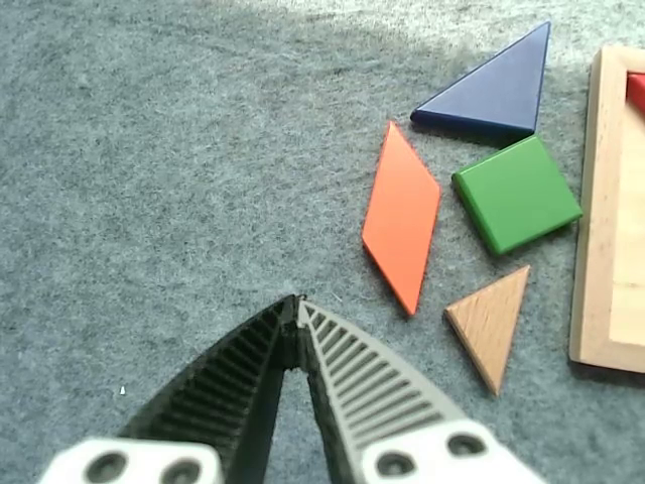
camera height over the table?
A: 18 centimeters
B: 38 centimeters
A: 18 centimeters
